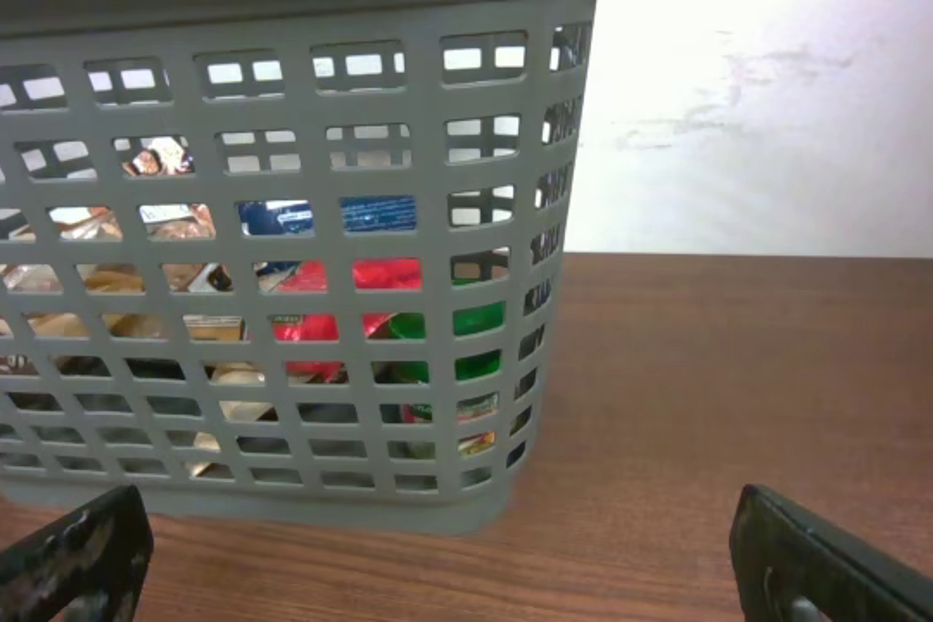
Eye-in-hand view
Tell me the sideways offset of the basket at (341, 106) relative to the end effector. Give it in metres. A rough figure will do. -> That's 0.03 metres to the left.
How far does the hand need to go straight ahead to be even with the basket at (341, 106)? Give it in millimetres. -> About 105 millimetres.
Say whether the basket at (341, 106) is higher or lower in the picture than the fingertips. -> The basket at (341, 106) is higher in the picture.
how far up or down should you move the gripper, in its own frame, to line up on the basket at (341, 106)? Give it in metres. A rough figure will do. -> You'd move 0.06 metres up.
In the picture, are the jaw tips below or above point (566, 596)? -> The jaw tips appear above point (566, 596) in the picture.
